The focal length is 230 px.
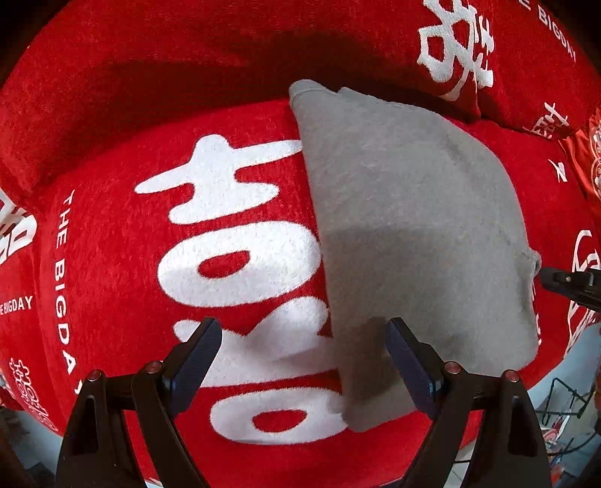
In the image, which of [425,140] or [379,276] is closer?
[379,276]

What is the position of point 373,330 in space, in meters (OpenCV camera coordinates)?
(0.045, 0.048, 0.137)

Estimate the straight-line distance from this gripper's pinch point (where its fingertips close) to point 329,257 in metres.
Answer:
0.052

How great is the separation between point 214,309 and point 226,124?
0.200 meters

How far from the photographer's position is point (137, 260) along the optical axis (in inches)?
7.42

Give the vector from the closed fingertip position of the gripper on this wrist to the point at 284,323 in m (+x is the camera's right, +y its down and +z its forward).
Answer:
(-0.013, 0.018, 0.044)

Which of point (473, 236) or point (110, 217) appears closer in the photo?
point (473, 236)

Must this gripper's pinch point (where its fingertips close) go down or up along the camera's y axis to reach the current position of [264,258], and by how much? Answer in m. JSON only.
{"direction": "up", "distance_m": 0.033}

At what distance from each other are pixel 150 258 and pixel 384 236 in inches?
8.07

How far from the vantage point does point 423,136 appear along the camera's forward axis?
0.178 metres

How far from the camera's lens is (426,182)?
16.1 centimetres

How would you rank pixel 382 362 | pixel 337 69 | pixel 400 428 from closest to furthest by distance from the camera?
1. pixel 382 362
2. pixel 400 428
3. pixel 337 69

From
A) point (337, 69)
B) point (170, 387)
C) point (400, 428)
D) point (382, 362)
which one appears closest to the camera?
point (170, 387)

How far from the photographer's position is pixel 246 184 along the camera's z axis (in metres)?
0.204

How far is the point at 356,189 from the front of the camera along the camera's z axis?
0.162 meters

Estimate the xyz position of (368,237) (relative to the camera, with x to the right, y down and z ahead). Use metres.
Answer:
(0.045, -0.013, 0.153)

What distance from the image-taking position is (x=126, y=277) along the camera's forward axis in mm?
185

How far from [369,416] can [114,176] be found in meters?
0.370

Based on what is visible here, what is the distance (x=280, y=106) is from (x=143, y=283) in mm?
243

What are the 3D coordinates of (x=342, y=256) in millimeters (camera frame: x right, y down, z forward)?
(28, 0, 157)

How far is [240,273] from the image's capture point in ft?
0.604

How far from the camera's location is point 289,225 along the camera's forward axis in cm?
19.4

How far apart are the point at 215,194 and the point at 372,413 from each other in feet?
0.733

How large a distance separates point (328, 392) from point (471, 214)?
18.8 centimetres

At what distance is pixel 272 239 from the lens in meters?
0.191

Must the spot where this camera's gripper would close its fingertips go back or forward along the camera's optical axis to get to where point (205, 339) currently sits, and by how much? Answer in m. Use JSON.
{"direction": "back", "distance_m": 0.035}

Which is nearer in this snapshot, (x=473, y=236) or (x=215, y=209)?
(x=473, y=236)
